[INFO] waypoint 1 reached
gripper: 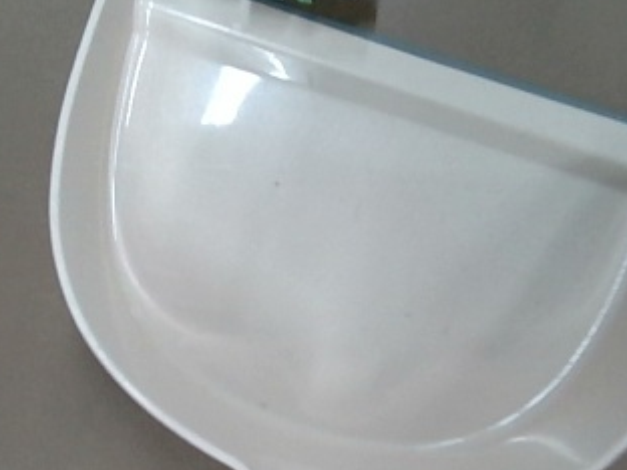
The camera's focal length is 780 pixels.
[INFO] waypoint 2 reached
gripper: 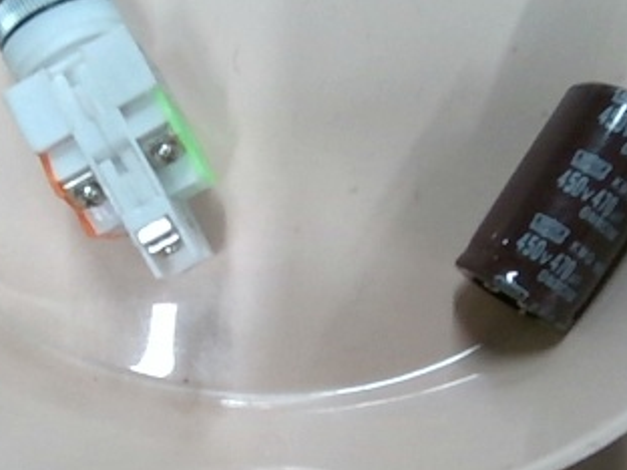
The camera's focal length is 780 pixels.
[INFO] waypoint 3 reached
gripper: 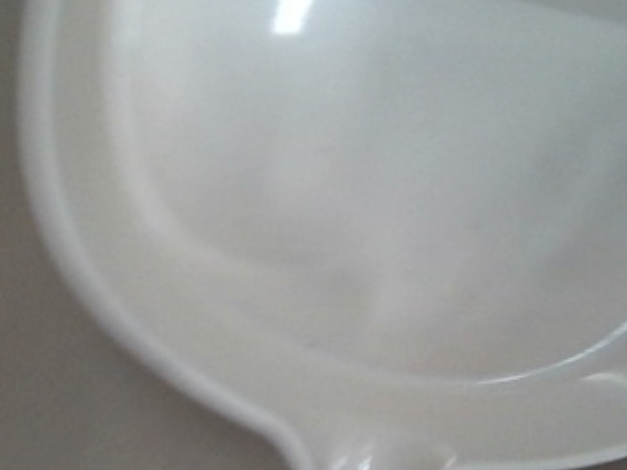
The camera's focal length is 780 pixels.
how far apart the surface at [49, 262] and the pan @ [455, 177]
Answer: In the real scene, the surface at [49, 262] and the pan @ [455, 177] are separated by 0.132 m, point to point.
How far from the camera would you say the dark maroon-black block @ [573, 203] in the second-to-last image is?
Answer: The camera is separated from the dark maroon-black block @ [573, 203] in the second-to-last image by 0.192 m.
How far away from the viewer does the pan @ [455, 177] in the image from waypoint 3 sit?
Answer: In camera coordinates, the pan @ [455, 177] in the image from waypoint 3 has a depth of 0.251 m.
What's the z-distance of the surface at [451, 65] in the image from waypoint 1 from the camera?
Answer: The surface at [451, 65] in the image from waypoint 1 sits 0.316 m from the camera.
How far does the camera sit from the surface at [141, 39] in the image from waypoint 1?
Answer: By my estimate, the surface at [141, 39] in the image from waypoint 1 is 0.302 m from the camera.
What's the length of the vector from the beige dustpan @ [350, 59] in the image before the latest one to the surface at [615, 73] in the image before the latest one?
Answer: distance from the beige dustpan @ [350, 59] in the image before the latest one to the surface at [615, 73] in the image before the latest one is roughly 0.068 m
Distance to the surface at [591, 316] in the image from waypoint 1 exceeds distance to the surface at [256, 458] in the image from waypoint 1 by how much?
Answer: Taking the surface at [256, 458] in the image from waypoint 1 as the reference, the surface at [591, 316] in the image from waypoint 1 is farther away by 0.060 m.
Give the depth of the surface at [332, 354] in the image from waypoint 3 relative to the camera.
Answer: Along the camera's viewing axis, the surface at [332, 354] in the image from waypoint 3 is 0.243 m out.
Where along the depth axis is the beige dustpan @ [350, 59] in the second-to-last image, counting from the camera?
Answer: The camera sees the beige dustpan @ [350, 59] in the second-to-last image at a depth of 0.206 m.
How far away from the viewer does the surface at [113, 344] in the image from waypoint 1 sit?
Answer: Relative to the camera, the surface at [113, 344] in the image from waypoint 1 sits at a depth of 0.251 m.
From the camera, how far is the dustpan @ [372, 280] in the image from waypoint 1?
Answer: The range from the camera to the dustpan @ [372, 280] in the image from waypoint 1 is 0.298 m.
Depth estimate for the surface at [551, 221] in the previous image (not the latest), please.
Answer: The surface at [551, 221] in the previous image (not the latest) has a depth from the camera of 0.192 m.
